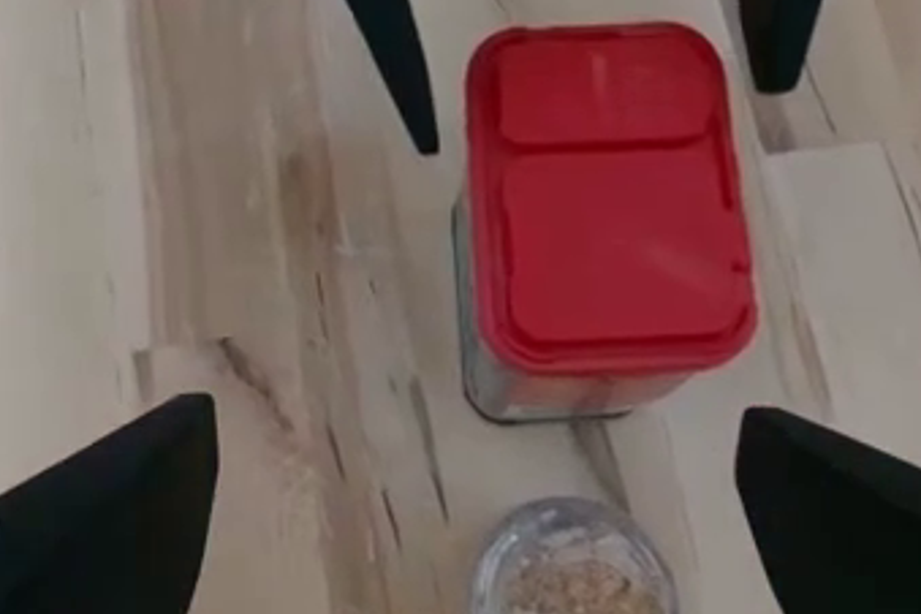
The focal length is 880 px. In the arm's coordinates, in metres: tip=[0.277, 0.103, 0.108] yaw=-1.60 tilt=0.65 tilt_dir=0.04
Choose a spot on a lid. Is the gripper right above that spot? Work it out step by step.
Lid: pixel (604, 175)
Going straight down, the gripper lands at: (470, 496)
Error right in the picture ≈ 0.024 m
Error up in the picture ≈ 0.052 m
Picture right, in the arm's axes = (cos(yaw), sin(yaw)) = (cos(-1.60), sin(-1.60)) = (-0.029, -1.000)
Picture up, in the arm's axes = (-sin(yaw), cos(yaw)) = (1.000, -0.029)
Move = error right × picture right + error up × picture up = 0.024 × (-0.029, -1.000) + 0.052 × (1.000, -0.029) = (0.051, -0.026) m
Target = tip + move = (0.277, 0.103) + (0.051, -0.026) = (0.328, 0.077) m
Length of the move = √(0.051² + (-0.026)²) = 0.057 m
Lined up (within 0.02 m)? 0.057 ≥ 0.02, so no
